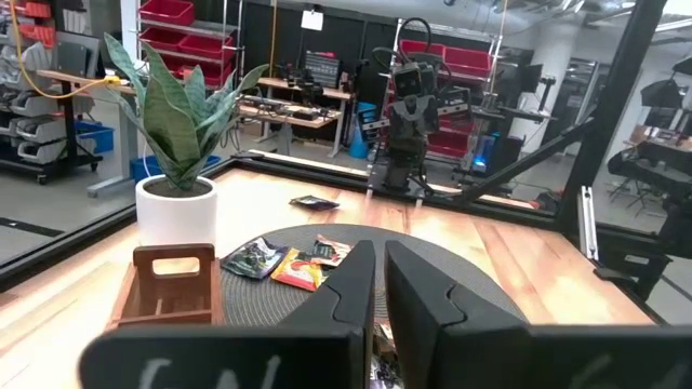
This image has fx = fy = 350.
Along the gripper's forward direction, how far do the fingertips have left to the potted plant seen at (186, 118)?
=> About 0.271 m
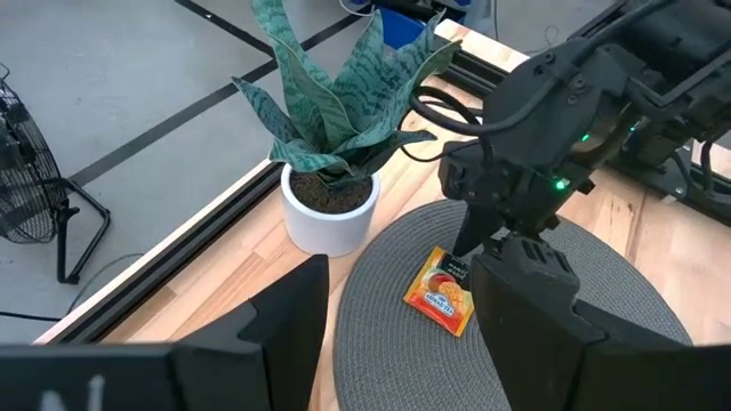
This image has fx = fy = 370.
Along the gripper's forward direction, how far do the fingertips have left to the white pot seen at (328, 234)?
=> About 0.227 m
